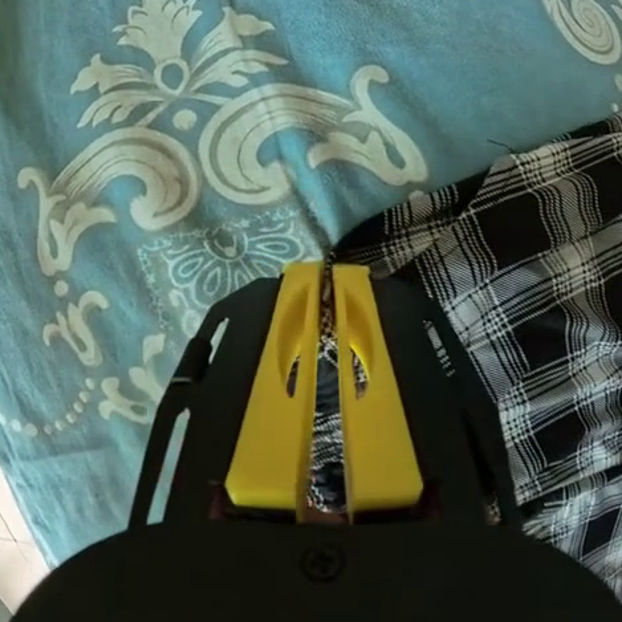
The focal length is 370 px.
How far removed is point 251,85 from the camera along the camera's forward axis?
7.76 inches

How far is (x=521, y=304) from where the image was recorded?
206 mm

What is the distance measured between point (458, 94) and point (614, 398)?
248mm

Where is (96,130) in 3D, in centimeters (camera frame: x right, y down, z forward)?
(-14.1, -11.4, 20.0)

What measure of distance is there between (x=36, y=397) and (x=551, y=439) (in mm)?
371

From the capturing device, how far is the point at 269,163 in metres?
0.205

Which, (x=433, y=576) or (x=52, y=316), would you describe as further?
(x=52, y=316)

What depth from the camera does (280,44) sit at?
7.60 inches

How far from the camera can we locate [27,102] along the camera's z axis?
19.4 centimetres

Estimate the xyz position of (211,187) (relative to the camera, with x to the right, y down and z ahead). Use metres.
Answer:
(-0.059, -0.072, 0.207)

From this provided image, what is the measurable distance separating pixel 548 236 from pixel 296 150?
16.3 centimetres

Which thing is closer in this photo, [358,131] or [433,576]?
[433,576]

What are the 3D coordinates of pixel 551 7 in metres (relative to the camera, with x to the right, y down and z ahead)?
(0.183, -0.228, 0.184)

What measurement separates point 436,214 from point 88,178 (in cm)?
22.0

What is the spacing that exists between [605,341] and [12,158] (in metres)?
0.443

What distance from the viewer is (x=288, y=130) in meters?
0.201

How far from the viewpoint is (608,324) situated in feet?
0.693

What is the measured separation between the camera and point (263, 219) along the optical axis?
21.0 centimetres

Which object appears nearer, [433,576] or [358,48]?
[433,576]

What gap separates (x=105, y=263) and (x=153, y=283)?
0.036m

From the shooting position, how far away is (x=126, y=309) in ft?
0.713
